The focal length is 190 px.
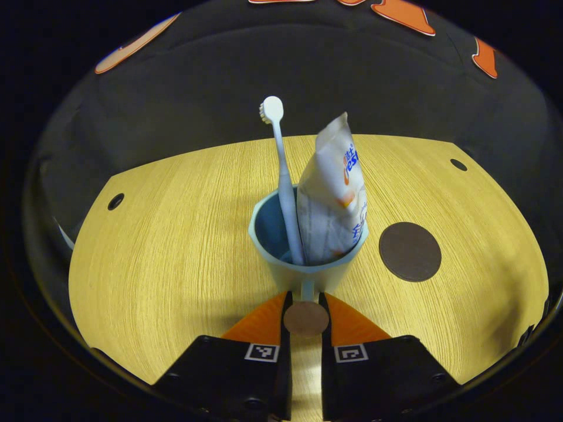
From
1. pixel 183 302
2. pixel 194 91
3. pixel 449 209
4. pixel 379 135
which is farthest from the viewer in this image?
pixel 379 135

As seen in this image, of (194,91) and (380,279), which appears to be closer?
(380,279)

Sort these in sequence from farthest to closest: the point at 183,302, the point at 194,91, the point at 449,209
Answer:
the point at 194,91 > the point at 449,209 > the point at 183,302

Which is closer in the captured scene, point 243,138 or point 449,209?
point 449,209

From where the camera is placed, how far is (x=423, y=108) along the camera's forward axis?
33.4cm

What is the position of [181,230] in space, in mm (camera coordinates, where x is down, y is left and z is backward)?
(31, 150, -250)

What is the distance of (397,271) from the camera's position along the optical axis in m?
0.178

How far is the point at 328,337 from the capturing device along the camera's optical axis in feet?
0.247

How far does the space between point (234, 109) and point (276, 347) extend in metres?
0.448

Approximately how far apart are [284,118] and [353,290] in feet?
1.342

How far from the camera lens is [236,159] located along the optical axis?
0.368 m

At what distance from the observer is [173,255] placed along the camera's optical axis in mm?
220

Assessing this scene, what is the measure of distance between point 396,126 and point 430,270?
1.465 feet

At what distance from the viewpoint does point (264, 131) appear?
1.372ft

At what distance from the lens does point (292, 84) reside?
1.015ft

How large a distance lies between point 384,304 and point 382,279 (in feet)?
0.109

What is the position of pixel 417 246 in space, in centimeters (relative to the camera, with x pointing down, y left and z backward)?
(5.3, -17.7, -19.5)

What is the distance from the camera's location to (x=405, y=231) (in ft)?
0.696

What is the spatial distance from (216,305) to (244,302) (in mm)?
33

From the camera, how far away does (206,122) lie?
14.64 inches

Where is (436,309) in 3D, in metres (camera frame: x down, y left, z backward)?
(0.131, -0.174, -0.132)

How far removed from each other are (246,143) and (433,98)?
537 mm

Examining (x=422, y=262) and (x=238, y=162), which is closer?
(x=422, y=262)
